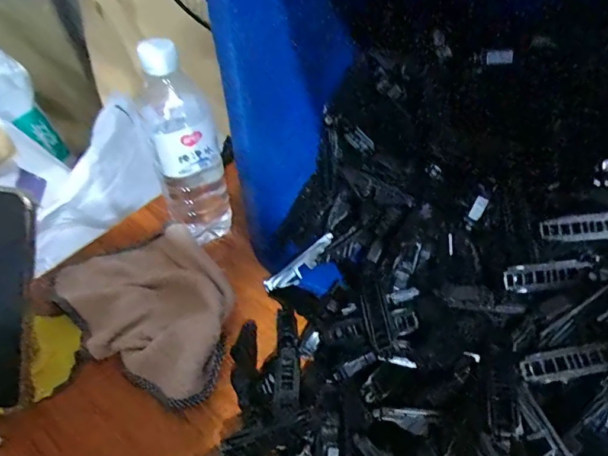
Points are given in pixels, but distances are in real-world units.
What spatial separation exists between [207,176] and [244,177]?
6.0 centimetres

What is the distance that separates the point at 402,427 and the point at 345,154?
0.850 ft

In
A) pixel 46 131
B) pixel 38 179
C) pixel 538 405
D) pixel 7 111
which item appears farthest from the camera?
pixel 7 111

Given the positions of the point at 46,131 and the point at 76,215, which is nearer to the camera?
the point at 76,215

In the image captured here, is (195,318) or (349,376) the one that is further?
(195,318)

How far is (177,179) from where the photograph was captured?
42.2cm

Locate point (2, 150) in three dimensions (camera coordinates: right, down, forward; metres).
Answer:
(-0.464, -0.119, 0.683)

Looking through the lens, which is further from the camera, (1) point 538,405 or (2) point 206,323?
(2) point 206,323

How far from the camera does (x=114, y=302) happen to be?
429mm

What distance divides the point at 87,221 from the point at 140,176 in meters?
0.108

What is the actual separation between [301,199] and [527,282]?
0.228 meters

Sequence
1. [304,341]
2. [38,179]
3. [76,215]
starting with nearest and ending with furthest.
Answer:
[304,341], [76,215], [38,179]

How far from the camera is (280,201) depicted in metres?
0.452

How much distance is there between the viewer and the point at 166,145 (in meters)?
0.396

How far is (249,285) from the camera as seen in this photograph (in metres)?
0.468

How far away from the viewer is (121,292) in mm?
436

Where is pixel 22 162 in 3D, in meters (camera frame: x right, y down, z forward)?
(-0.459, -0.107, 0.722)

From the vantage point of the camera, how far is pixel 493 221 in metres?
0.391

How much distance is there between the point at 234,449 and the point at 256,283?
17.2cm

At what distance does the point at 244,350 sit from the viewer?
403 millimetres

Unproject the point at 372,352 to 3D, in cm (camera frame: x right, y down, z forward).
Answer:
(5.3, 9.6, 34.0)

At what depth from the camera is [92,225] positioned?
707mm

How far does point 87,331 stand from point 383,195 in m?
0.304
